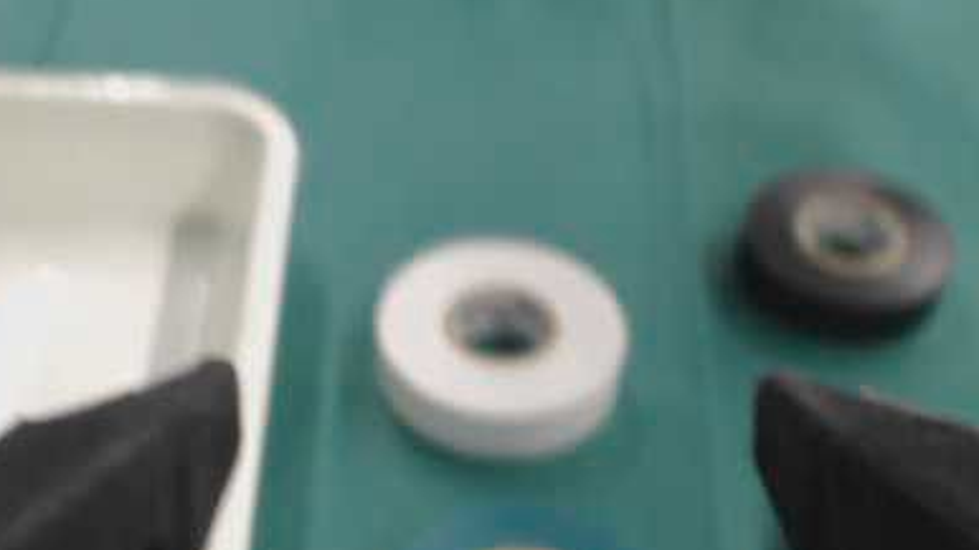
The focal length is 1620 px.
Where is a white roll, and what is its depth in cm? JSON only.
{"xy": [503, 343], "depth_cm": 51.0}
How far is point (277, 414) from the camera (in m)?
0.48
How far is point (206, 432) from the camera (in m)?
0.15
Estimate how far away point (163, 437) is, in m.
0.14
